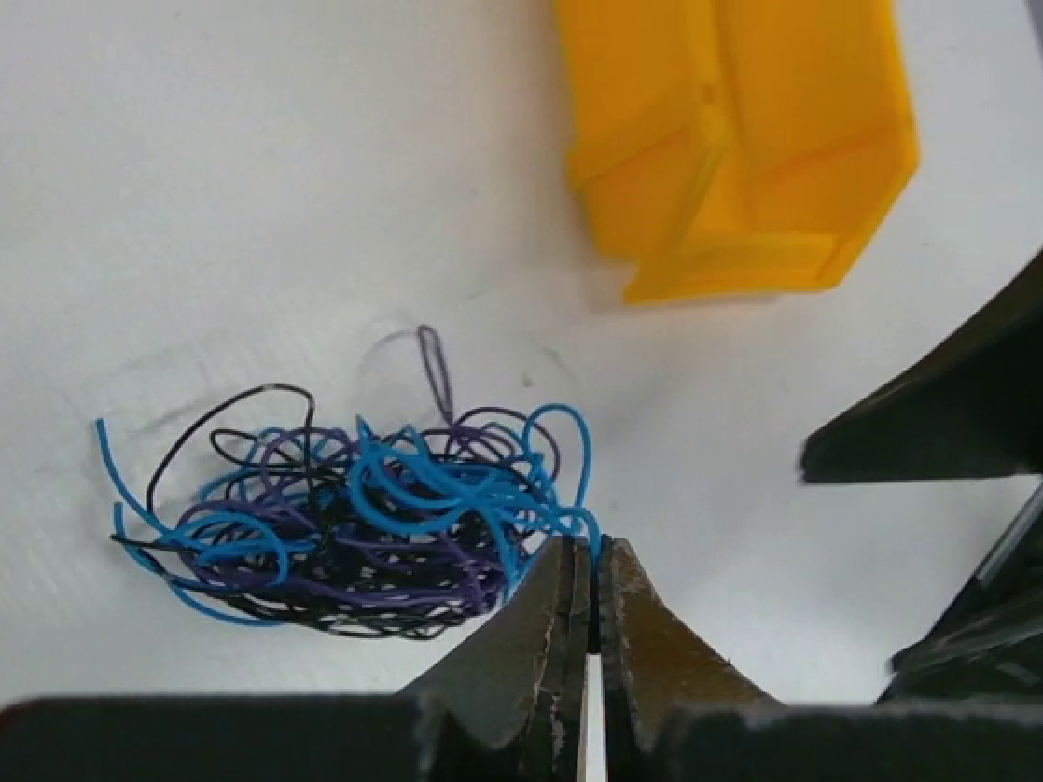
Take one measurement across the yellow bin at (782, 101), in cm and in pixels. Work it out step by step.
Actual size ≈ 13.5 cm
Opposite edges: (570, 153), (914, 130)
Size in the image = √((914 − 570)² + (153 − 130)²) = 345 px
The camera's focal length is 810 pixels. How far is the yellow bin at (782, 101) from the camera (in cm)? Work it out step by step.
Distance = focal length × actual size ÷ size in the image = 810 × 13.5 ÷ 345 = 31.7 cm
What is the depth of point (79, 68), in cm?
21.2
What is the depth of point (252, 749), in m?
0.033
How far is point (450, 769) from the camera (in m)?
0.038
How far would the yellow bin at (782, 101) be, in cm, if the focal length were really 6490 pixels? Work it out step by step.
Distance = focal length × actual size ÷ size in the image = 6490 × 13.5 ÷ 345 = 254.0 cm
